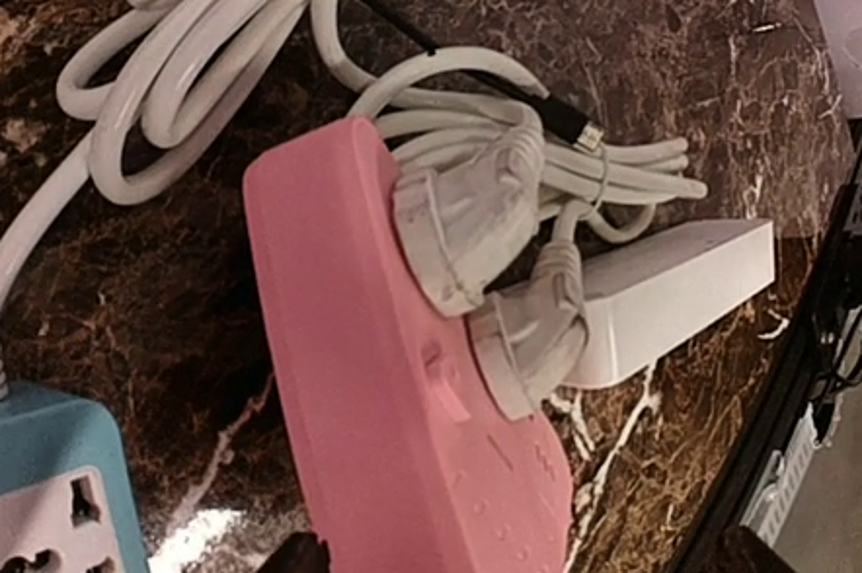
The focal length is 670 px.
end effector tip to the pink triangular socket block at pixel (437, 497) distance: 3 centimeters
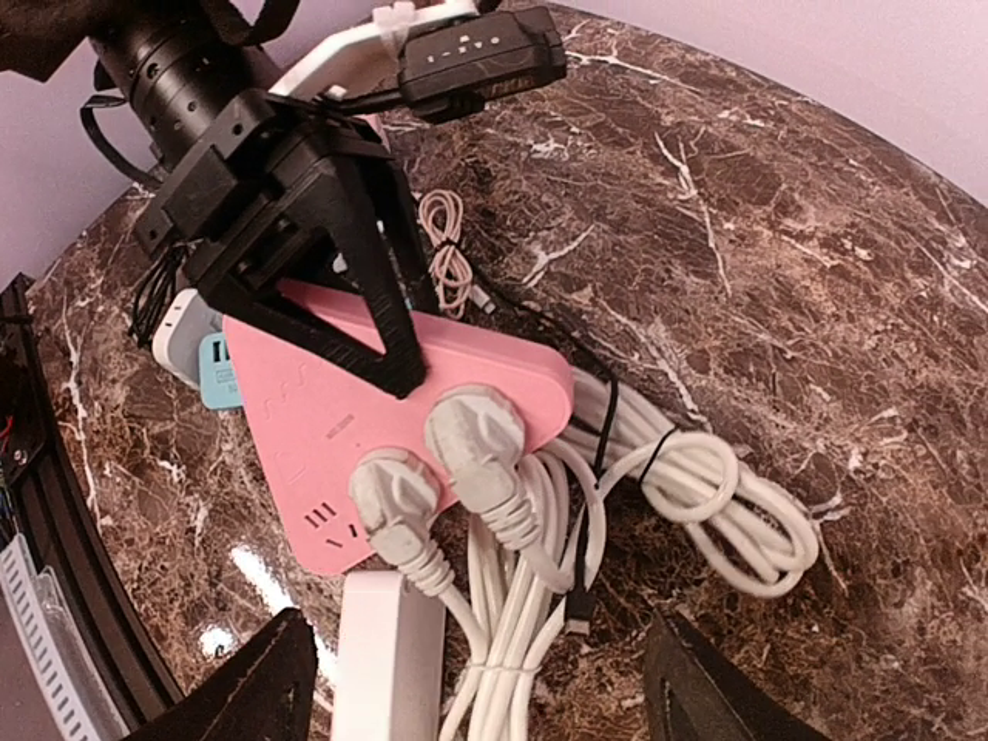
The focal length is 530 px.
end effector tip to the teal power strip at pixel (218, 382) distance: 28 centimeters
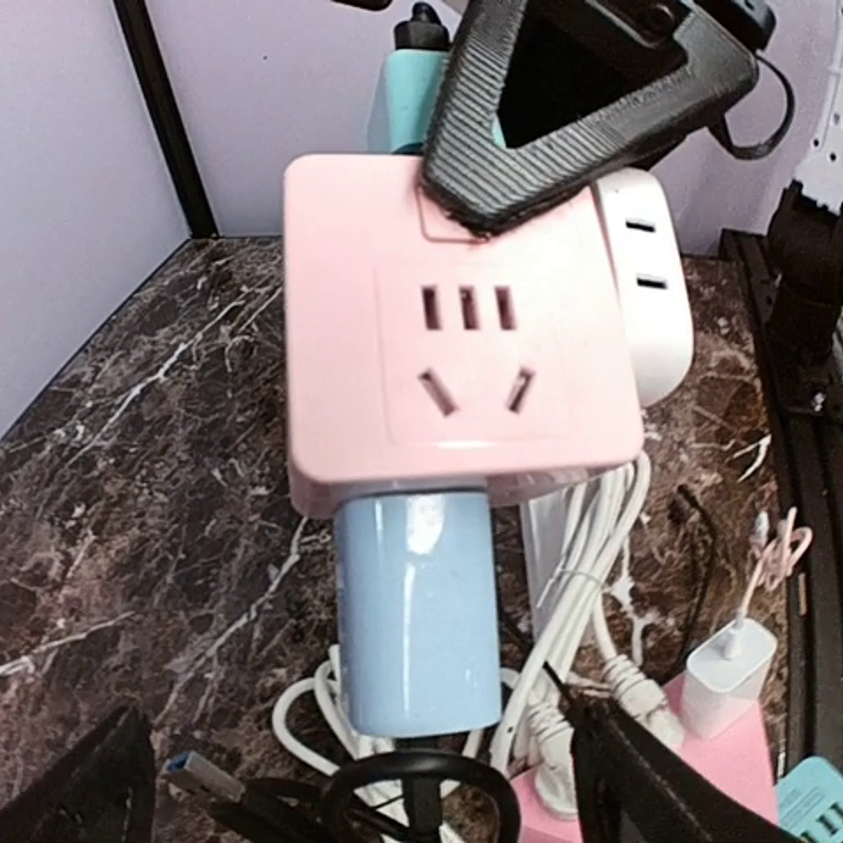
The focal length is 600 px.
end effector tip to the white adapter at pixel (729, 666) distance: 20 centimeters
